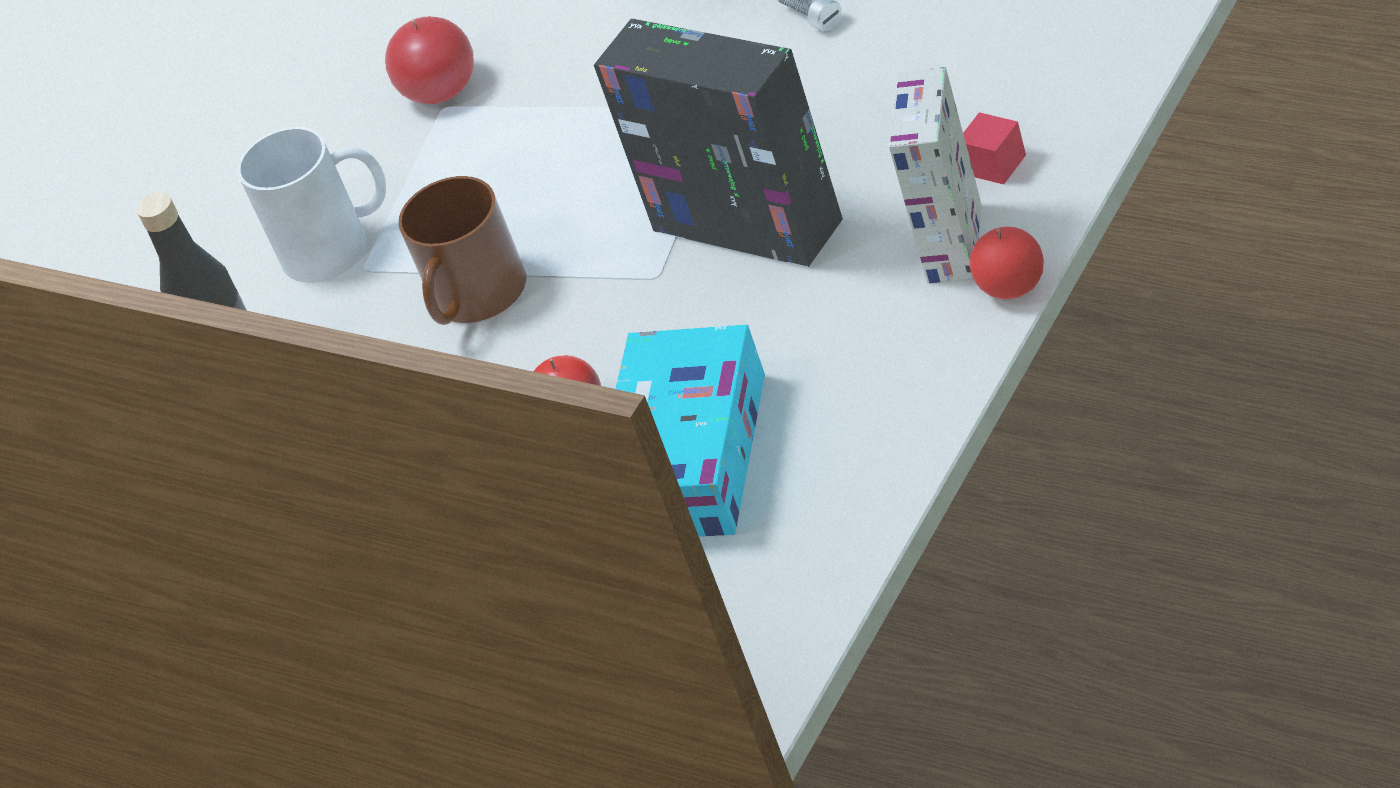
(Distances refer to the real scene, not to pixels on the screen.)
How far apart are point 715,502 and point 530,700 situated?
22.1 centimetres

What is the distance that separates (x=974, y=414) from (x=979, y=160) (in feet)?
0.907

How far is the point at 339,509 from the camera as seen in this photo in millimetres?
2299

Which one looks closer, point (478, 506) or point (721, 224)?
point (478, 506)

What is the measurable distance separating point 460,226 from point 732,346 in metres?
0.342

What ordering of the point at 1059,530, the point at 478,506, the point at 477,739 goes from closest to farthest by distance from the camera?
the point at 478,506 → the point at 477,739 → the point at 1059,530

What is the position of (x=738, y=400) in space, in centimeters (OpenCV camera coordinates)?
(3.1, 0.5, 252.7)

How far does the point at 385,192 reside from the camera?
2837 millimetres

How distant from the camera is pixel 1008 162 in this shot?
269.3 centimetres

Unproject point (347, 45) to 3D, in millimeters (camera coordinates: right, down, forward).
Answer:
(-342, -338, 3073)

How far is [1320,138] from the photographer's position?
398.2cm

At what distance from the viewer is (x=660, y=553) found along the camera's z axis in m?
2.130

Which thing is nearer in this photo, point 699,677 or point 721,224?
point 699,677

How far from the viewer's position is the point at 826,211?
8.817ft

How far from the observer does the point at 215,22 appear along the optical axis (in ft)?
10.352

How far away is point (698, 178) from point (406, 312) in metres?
0.298

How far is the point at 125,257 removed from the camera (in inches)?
115.40
